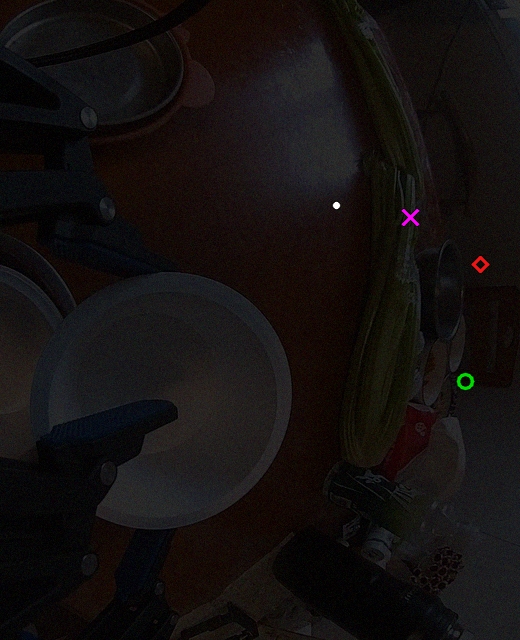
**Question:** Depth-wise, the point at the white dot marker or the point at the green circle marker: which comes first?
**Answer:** The point at the white dot marker

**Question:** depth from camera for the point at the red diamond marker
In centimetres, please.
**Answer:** About 106 centimeters

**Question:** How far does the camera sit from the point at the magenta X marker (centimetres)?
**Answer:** About 36 centimeters

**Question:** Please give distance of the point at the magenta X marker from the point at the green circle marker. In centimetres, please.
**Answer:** About 101 centimeters

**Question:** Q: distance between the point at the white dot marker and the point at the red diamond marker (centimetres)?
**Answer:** About 108 centimeters

